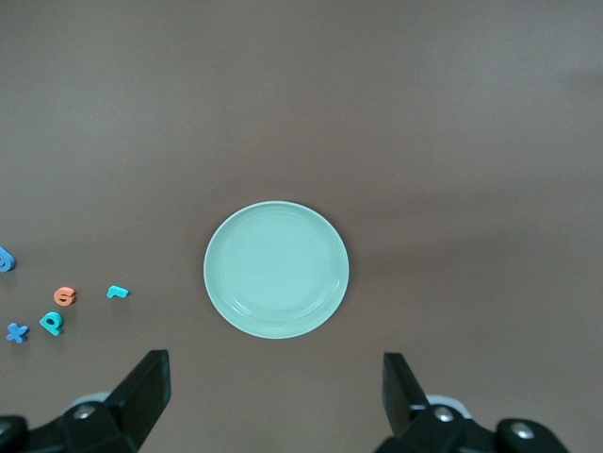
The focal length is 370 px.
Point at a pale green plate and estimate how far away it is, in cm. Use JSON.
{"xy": [275, 266], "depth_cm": 52.0}
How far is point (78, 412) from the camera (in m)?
0.104
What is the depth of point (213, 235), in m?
0.511
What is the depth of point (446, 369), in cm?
56.8
